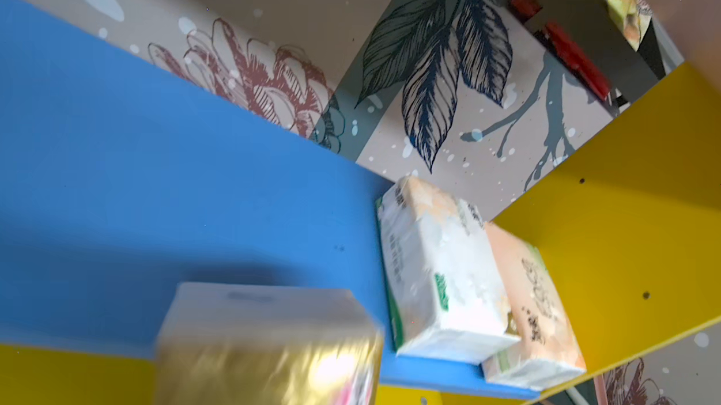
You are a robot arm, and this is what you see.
[request] Estimate the white pack at x=447, y=295's real width, not how big it looks in the image. Answer in mm.
[reply] 92 mm.
[request] Estimate how far from the lens the white pack at x=447, y=295 is. Answer in mm.
[reply] 273 mm.
